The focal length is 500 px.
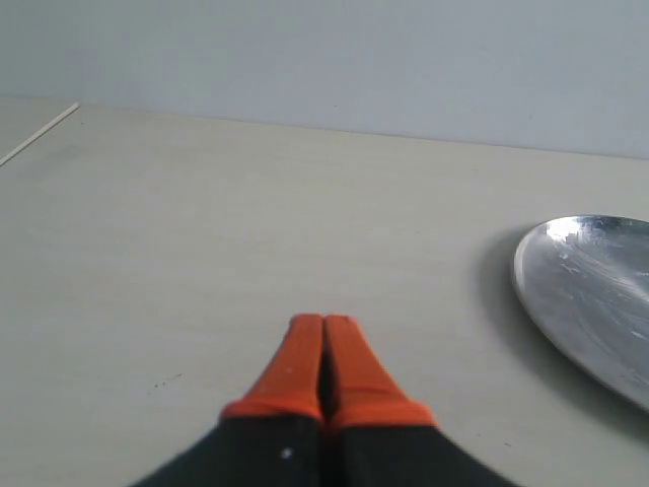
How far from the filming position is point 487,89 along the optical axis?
2.050 feet

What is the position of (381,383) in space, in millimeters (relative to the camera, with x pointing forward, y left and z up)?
(87, -10, -28)

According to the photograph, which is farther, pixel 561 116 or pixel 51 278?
pixel 561 116

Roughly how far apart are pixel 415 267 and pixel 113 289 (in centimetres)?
24.5

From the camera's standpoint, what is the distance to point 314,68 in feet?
2.037

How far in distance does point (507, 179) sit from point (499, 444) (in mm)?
357

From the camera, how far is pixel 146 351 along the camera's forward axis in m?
0.335

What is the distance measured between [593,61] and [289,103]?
370 mm

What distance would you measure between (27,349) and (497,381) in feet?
1.018

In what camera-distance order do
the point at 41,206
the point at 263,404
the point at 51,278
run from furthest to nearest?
the point at 41,206 > the point at 51,278 > the point at 263,404

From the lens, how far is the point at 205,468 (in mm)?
60

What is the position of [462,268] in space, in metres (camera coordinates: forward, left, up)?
(0.436, -0.122, -0.042)

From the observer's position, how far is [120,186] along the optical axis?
0.505 metres

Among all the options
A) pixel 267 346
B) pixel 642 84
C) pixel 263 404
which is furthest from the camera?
pixel 642 84

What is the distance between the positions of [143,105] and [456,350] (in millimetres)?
514

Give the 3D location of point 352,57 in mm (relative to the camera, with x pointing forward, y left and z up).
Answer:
(610, -36, 199)

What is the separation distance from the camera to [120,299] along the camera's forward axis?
0.372 meters

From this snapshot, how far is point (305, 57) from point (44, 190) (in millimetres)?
327

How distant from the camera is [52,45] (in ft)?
2.048

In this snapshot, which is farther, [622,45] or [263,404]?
[622,45]

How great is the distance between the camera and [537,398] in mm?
328

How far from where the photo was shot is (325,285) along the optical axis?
0.403m

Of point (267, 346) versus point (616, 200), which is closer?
point (267, 346)
